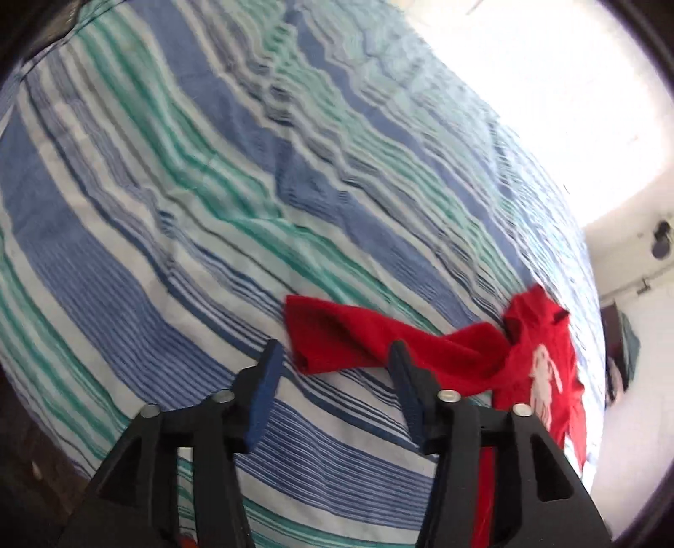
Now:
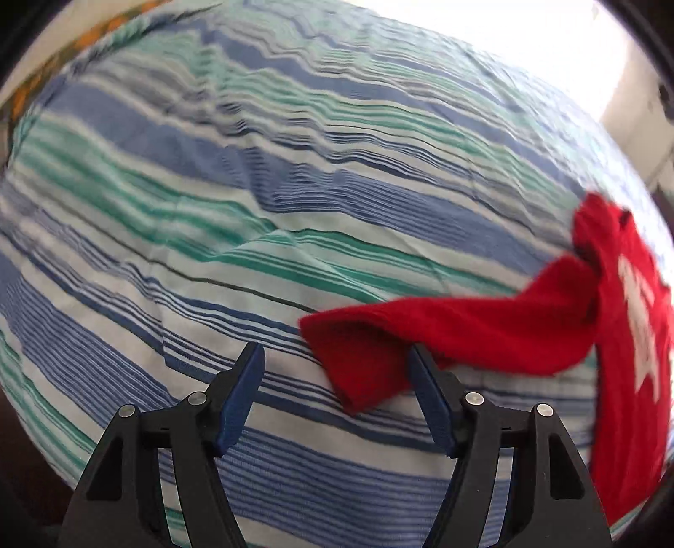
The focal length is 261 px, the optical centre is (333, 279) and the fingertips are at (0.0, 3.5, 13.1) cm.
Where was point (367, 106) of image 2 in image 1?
[386, 144]
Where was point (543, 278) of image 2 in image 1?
[464, 332]
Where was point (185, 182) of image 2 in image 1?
[222, 143]
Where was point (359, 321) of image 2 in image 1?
[328, 313]
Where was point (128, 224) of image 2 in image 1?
[160, 156]
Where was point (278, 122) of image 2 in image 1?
[314, 128]
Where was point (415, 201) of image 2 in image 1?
[392, 239]
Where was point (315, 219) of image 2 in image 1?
[314, 223]
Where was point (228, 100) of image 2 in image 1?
[282, 85]
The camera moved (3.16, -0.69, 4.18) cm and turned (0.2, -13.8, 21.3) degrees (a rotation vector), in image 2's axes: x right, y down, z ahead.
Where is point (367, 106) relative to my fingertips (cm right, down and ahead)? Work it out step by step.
In image 1: (386, 144)
Lens distortion: too large to triangulate
Depth ≈ 24.9 cm
Right of the camera ≈ 3.9 cm
Down from the camera ≈ -19.8 cm
From the fingertips = (right, down, depth) − fingertips = (3.9, -19.8, 24.9) − (0.0, 3.5, 13.1) = (3.9, -23.3, 11.8) cm
Between the fingers? no
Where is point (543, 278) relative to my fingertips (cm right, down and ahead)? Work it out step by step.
In image 1: (464, 332)
Lens distortion: too large to triangulate
Depth ≈ 15.6 cm
Right of the camera ≈ 16.5 cm
Down from the camera ≈ -0.1 cm
From the fingertips = (right, down, depth) − fingertips = (16.5, -0.1, 15.6) − (0.0, 3.5, 13.1) = (16.5, -3.6, 2.5) cm
Between the fingers? no
